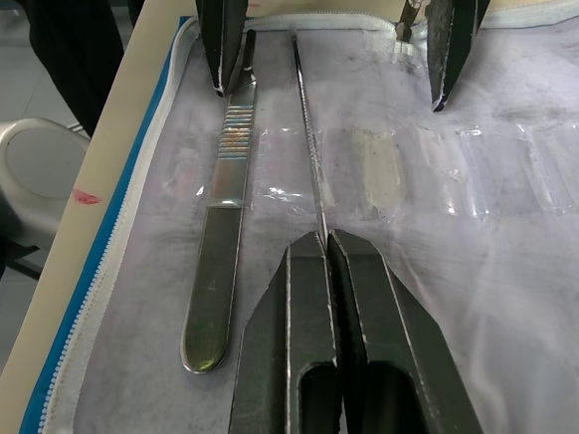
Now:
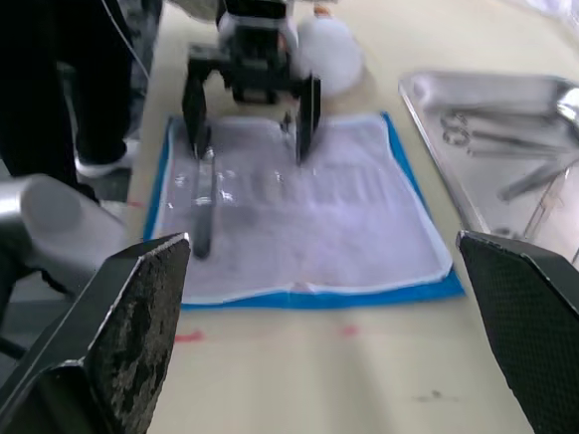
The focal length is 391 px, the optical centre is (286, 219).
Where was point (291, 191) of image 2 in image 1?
[426, 176]
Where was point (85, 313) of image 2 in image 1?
on the gripper
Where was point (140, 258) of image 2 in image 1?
on the gripper
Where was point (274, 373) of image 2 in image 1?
out of view
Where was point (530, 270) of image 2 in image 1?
on the gripper
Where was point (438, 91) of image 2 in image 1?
out of view
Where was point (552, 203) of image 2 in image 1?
out of view
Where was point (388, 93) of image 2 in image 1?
out of view
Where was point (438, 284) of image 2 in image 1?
out of view
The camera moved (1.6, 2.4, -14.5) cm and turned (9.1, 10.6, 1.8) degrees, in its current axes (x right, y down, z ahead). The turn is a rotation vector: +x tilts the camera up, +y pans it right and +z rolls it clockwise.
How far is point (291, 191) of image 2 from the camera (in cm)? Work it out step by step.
Same point in image 1: (426, 176)
Lens distortion: small
With the camera's turn undone = (426, 176) rotated by (-9.1, -10.6, -1.8) degrees = (348, 236)
Disparity in x = 348 - 291 = 57 px
Pixels from centre = 348 - 286 = 62 px
Depth = (focal length × move right - pixels from centre × move ahead) / disparity = (391 × 1.6 - 62 × (-14.5)) / 57 = (625.6 - (-899)) / 57 = 1524.6 / 57 = 26.7 cm
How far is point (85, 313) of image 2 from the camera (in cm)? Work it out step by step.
Same point in image 1: it moves with the camera, so can't triangulate
Depth by eye ≈ 5.9 cm
